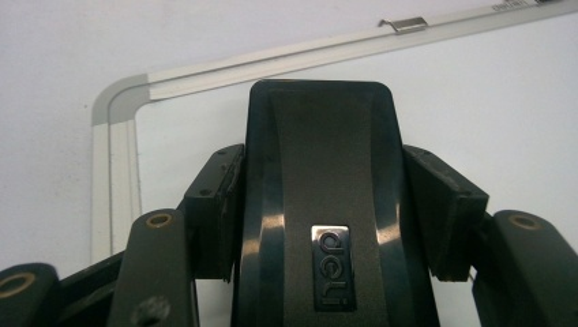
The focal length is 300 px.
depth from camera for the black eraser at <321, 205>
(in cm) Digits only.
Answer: 7.5
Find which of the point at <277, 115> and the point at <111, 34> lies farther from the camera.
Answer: point at <111, 34>
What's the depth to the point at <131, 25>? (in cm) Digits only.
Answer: 17.7
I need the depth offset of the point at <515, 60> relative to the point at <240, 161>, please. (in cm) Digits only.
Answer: 7.0
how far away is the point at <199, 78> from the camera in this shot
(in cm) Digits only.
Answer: 14.0
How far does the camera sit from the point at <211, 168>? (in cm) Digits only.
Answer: 8.1
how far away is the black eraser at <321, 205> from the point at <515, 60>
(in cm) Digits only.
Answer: 15.5
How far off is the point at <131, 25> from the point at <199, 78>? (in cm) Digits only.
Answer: 7.7
